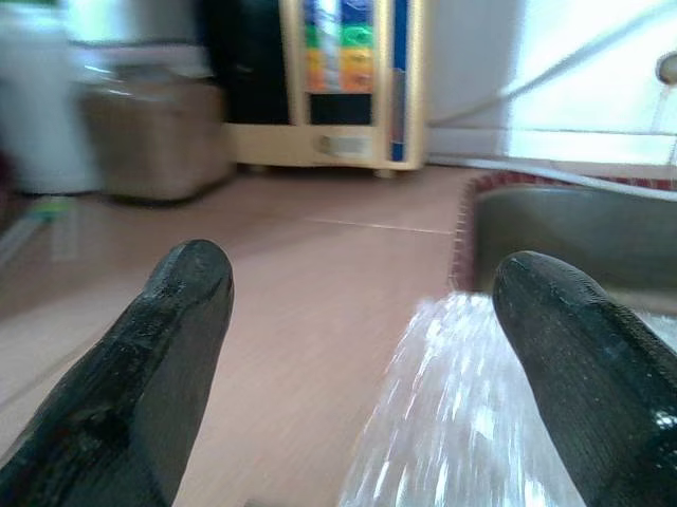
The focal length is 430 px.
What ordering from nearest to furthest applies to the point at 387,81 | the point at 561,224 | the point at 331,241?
the point at 331,241 → the point at 387,81 → the point at 561,224

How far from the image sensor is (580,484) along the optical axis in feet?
0.23

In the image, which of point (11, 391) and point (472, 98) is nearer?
point (11, 391)

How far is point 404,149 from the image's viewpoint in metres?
0.43

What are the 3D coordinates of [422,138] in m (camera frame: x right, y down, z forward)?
(0.083, -0.118, 0.447)

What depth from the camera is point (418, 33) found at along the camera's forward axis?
1.275ft

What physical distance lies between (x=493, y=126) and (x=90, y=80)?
45.2cm

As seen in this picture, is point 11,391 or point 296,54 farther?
point 296,54

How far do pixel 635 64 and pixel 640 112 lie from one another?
0.06 m

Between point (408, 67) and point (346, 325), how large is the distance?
270 millimetres

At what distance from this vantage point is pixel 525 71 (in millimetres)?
516

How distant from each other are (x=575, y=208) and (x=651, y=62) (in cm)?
18.4

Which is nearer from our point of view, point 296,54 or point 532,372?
point 532,372

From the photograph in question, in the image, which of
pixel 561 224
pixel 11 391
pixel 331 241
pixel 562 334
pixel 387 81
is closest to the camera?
pixel 562 334

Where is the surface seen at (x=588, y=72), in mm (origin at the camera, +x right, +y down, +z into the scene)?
(287, -211, 500)

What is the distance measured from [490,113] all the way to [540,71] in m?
0.07

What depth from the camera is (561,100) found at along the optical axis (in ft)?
1.70

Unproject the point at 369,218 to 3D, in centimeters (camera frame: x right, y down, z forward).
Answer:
(2.4, -3.1, 38.8)

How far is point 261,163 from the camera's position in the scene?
1.558ft

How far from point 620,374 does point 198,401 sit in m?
0.07

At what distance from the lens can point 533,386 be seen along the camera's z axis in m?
0.09

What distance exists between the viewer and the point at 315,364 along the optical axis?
8.71 inches

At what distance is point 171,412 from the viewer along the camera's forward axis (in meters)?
0.07
